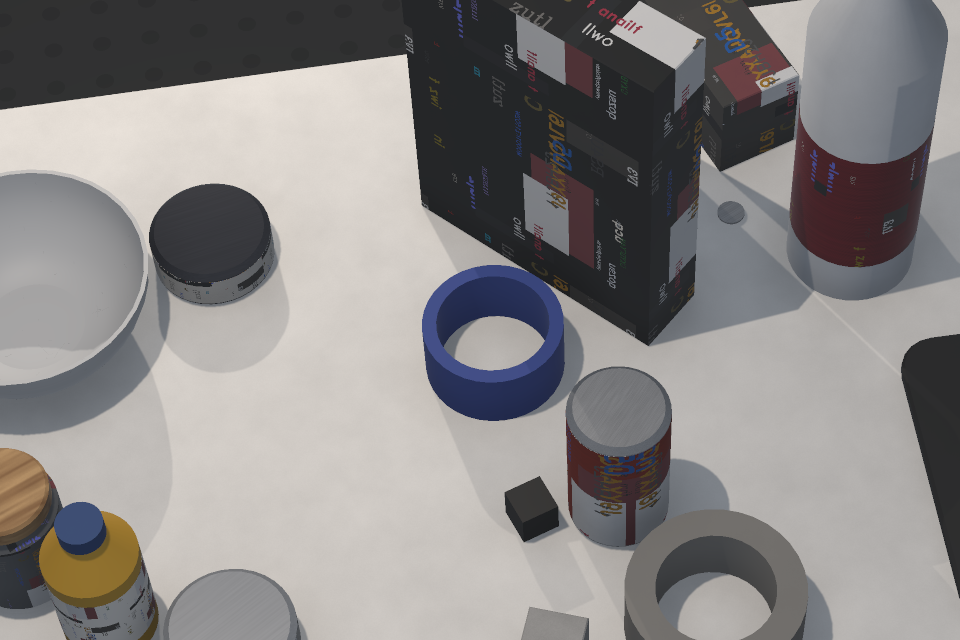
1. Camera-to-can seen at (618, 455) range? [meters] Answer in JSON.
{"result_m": 1.62}
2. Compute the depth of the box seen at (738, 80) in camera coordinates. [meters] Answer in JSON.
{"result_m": 1.84}
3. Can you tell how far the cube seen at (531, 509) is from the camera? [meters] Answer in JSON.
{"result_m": 1.71}
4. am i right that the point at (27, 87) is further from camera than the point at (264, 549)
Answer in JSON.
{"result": true}
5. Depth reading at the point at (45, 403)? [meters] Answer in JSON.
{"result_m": 1.80}
